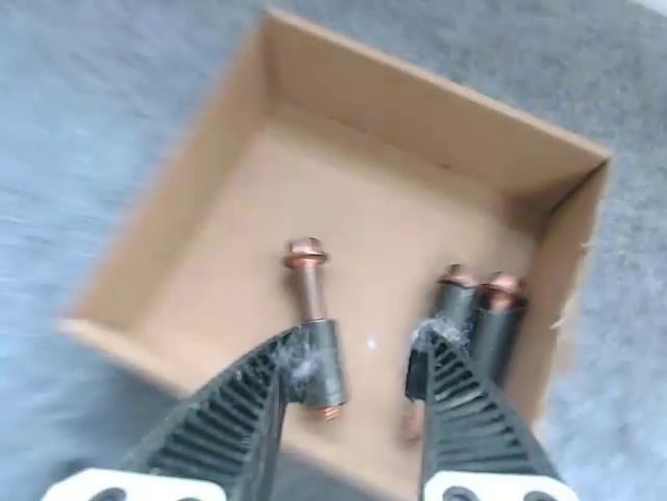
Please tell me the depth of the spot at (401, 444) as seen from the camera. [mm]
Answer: About 192 mm.
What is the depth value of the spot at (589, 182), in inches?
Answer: About 8 in.
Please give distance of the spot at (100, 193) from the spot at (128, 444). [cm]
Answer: About 11 cm.
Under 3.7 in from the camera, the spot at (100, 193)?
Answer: No.
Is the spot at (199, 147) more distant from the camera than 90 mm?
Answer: Yes.
